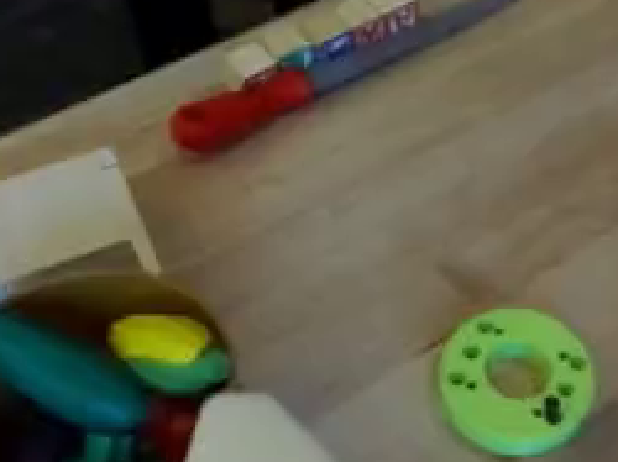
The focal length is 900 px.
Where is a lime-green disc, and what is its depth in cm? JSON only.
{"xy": [517, 416], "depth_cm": 49.1}
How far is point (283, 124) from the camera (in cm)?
65.0
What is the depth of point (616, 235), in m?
0.595
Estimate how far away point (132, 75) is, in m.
2.039
